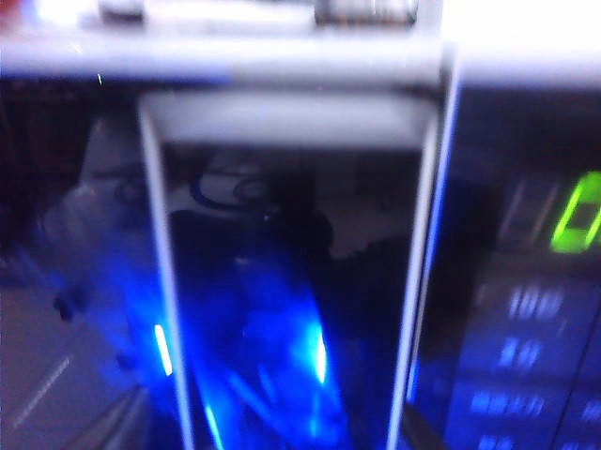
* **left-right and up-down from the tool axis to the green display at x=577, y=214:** Right 2.5 inches, up 1.5 inches.
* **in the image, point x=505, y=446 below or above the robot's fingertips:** Below.
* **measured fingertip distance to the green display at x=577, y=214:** 2.9 inches.
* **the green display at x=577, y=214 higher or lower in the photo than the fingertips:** Higher.
